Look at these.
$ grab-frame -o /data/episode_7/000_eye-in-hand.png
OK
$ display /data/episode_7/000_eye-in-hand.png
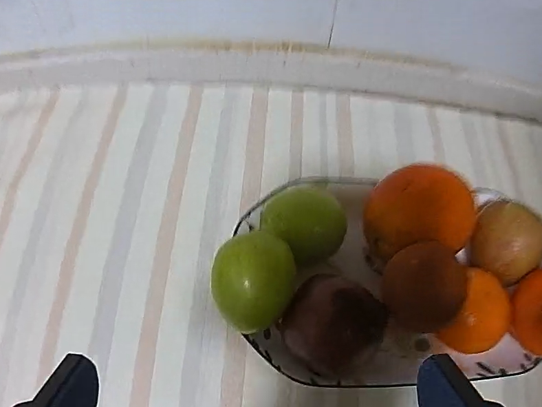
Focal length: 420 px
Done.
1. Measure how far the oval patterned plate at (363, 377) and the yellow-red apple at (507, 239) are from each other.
5.7in
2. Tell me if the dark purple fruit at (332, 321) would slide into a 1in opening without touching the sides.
nope
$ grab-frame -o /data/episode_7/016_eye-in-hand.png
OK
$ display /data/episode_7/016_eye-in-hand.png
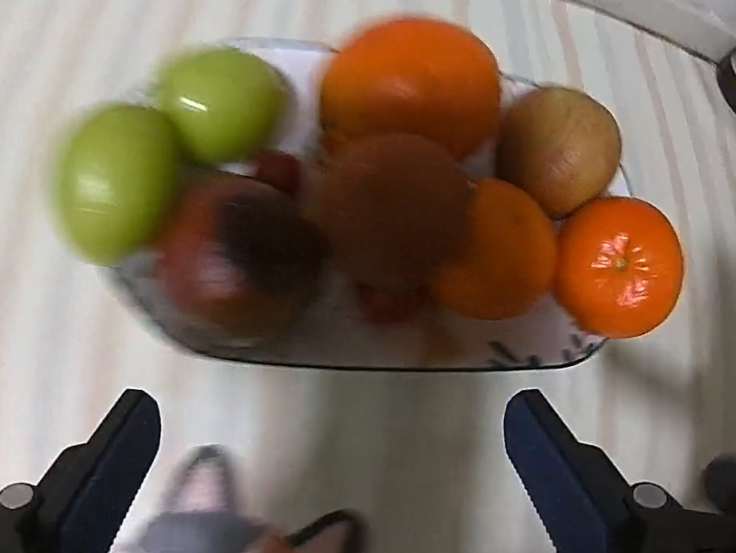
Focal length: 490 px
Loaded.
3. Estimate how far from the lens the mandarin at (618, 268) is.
7.0in
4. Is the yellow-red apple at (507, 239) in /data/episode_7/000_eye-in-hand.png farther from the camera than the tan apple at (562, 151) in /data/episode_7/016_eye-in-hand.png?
yep
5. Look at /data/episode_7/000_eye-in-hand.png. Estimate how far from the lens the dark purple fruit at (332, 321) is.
9.2in
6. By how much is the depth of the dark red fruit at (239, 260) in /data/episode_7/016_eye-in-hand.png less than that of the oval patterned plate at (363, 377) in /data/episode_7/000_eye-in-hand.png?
4.1in
